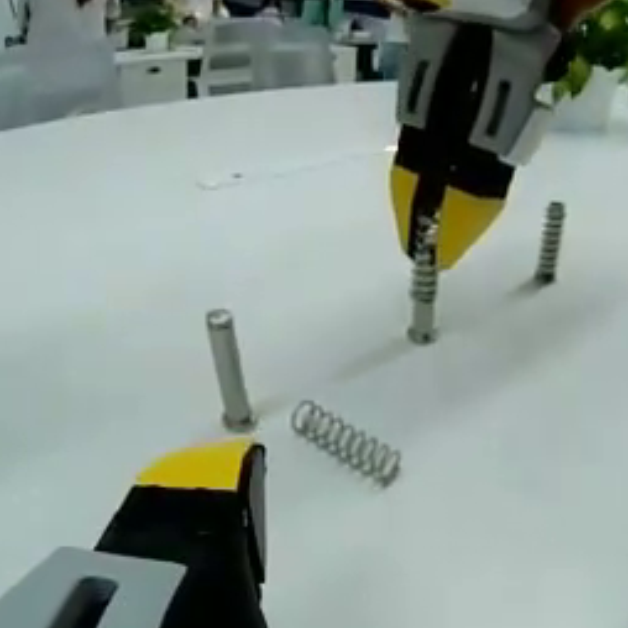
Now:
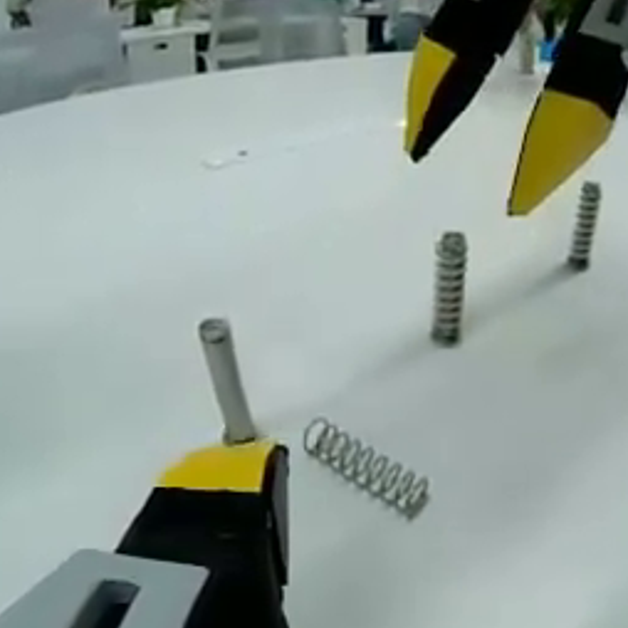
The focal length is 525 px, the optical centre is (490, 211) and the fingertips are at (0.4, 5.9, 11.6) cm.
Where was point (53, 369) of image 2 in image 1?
[61, 360]
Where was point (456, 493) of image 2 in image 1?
[429, 468]
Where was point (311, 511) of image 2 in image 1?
[294, 488]
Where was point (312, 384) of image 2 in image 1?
[301, 374]
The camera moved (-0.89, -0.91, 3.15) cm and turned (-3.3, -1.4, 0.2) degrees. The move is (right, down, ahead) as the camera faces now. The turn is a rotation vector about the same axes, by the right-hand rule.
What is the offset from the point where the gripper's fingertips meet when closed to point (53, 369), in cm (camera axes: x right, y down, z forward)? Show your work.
In image 1: (61, 360)
Lens distortion: too large to triangulate
Depth: about 18.5 cm
Right of the camera: about -21.9 cm
Down from the camera: about 7.9 cm
From the fingertips = (right, down, depth) - fingertips = (-21.9, 7.9, 18.5) - (0.4, 5.9, 11.6) = (-22.3, 2.0, 6.9) cm
Between the fingers? no
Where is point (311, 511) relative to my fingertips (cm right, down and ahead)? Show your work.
In image 1: (294, 488)
Lens distortion: too large to triangulate
Depth: about 15.7 cm
Right of the camera: about -6.4 cm
Down from the camera: about 10.7 cm
From the fingertips = (right, down, depth) - fingertips = (-6.4, 10.7, 15.7) - (0.4, 5.9, 11.6) = (-6.8, 4.8, 4.1) cm
Between the fingers? no
